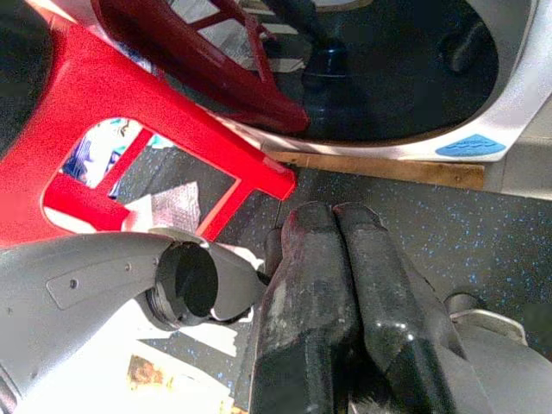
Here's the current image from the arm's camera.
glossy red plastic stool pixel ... (156, 113)
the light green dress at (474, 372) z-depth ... no light green dress in this image
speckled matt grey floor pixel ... (483, 234)
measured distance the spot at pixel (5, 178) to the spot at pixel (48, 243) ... 0.216 m
